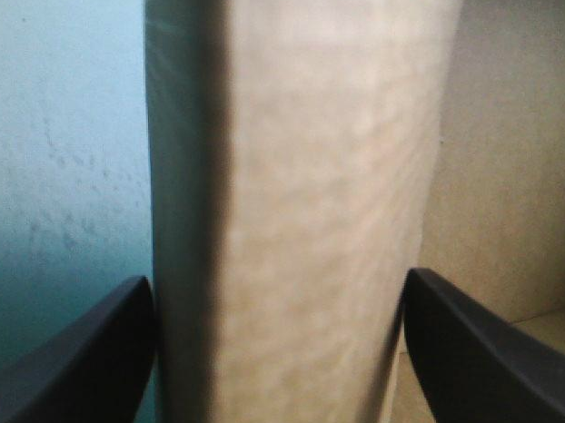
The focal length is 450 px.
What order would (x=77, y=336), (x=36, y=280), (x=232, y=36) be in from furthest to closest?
(x=36, y=280), (x=77, y=336), (x=232, y=36)

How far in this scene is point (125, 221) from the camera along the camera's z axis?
30.6cm

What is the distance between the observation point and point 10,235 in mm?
257

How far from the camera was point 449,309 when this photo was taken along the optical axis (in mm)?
95

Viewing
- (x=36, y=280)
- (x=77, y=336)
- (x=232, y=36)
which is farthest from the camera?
(x=36, y=280)

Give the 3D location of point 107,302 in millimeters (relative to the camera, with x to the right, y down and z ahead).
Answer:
(-38, 20, 100)

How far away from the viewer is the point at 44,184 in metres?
0.275

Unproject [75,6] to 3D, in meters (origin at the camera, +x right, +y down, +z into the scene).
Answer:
(-0.145, -0.144, 0.310)

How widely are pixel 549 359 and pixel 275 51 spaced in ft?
0.221

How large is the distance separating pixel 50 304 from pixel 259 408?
0.731 feet

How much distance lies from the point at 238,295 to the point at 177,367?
0.029m

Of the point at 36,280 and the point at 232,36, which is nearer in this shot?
the point at 232,36

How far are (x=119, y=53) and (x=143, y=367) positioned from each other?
0.280m

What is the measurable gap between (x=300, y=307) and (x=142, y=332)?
0.048 m

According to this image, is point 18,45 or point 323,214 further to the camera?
point 18,45

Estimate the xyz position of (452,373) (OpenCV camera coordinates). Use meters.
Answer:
(0.035, 0.033, 0.095)

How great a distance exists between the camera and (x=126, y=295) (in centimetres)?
10.3

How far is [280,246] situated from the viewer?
7.5cm

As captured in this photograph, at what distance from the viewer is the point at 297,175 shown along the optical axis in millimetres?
72

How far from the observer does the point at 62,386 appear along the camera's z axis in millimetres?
73

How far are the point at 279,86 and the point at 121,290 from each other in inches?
2.60

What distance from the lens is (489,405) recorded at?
0.263 feet

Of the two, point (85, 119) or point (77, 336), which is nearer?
point (77, 336)
